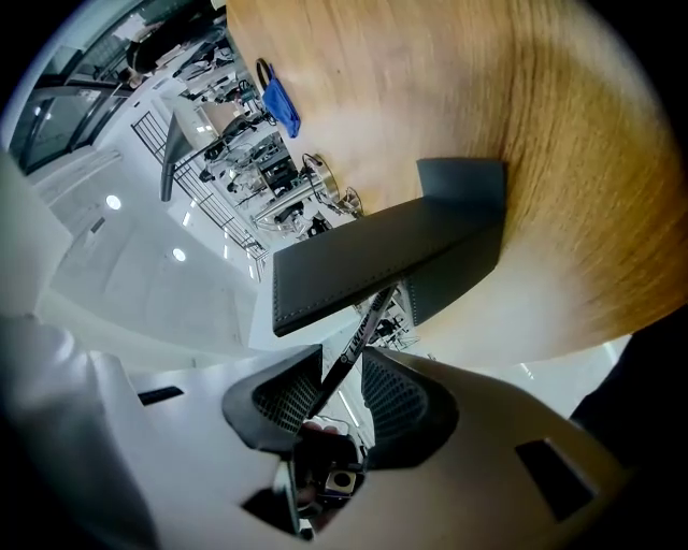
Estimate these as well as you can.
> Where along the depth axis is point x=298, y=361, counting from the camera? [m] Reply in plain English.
Measured from the camera, point x=298, y=361 is 0.073 meters away.
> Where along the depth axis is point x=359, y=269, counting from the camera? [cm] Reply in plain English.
The camera is separated from point x=359, y=269 by 7.5 centimeters.
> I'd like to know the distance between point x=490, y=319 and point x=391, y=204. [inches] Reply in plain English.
The direct distance between point x=490, y=319 and point x=391, y=204 works out to 7.8 inches.
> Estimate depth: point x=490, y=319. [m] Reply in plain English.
The distance between the lens and point x=490, y=319 is 0.146 meters.
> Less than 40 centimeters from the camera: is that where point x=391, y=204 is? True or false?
true
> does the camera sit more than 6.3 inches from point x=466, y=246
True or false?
false
